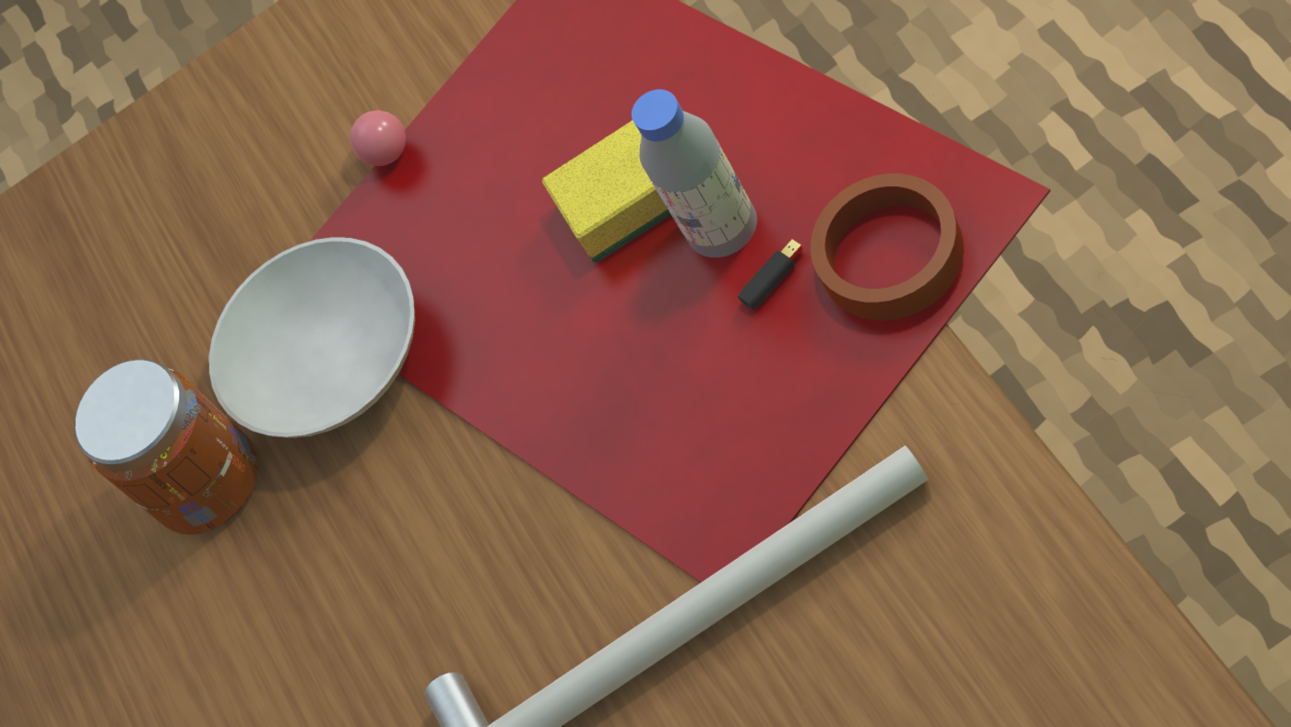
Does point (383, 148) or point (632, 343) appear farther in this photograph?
point (383, 148)

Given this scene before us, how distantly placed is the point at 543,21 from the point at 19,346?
0.455m

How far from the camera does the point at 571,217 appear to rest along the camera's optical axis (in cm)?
155.6

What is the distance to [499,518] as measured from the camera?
1509mm

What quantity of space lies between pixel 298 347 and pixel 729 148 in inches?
13.05

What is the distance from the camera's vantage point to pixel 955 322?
229.8 centimetres

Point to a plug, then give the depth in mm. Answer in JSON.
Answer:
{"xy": [769, 276], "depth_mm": 1511}

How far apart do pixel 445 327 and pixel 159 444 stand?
216 millimetres

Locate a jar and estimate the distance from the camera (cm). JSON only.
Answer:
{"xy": [166, 446], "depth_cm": 149.6}

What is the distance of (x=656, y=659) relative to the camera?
1408 millimetres

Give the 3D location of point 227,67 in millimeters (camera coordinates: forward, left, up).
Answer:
(1781, 321, 227)

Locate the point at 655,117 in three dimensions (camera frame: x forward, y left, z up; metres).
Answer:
(1.438, -0.006, 0.152)

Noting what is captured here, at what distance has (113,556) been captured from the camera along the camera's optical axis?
1.597m

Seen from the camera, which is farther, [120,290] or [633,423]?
[120,290]

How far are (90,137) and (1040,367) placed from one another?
0.944 m

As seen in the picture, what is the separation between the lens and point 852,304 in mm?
1475

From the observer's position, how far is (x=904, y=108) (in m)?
2.440

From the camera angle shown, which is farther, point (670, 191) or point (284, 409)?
point (284, 409)

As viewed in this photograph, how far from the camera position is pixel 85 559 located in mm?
1604
